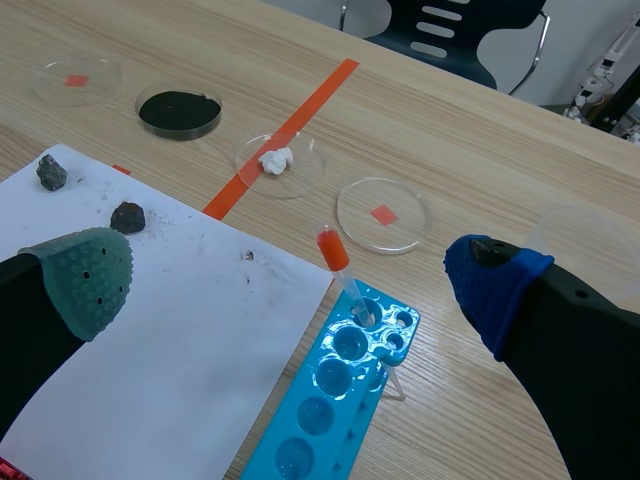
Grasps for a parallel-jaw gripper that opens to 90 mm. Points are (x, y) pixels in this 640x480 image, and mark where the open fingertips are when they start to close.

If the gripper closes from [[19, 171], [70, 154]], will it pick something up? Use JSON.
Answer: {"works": false, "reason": "slips"}

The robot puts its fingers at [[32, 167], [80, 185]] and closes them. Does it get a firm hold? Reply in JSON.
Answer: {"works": true}

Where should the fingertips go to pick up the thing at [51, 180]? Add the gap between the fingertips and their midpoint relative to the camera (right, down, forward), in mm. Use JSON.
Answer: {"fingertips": [[28, 188], [79, 168]], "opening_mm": 43, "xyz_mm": [-241, -53, 343]}

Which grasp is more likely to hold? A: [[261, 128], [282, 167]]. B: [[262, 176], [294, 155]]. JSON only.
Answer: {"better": "B", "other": "finger_hits_object"}

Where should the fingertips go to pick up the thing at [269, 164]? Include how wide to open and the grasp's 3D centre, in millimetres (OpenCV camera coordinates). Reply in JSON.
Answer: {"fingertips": [[242, 161], [310, 167]], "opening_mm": 68, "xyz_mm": [-50, -73, 392]}

